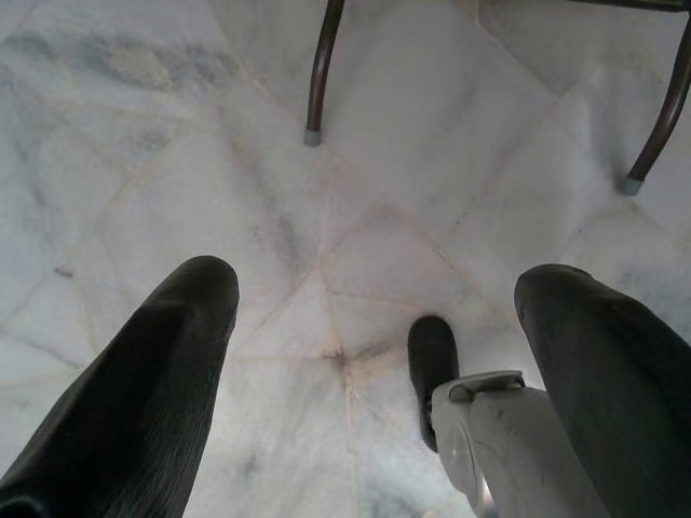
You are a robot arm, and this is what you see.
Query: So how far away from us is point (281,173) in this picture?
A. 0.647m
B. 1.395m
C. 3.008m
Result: A.
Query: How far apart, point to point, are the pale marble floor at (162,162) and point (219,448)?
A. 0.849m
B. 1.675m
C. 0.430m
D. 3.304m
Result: C.
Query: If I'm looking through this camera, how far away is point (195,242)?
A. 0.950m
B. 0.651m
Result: B.
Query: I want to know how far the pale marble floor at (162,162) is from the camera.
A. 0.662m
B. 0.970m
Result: A.
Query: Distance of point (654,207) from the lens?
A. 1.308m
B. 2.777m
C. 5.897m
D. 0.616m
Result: D.
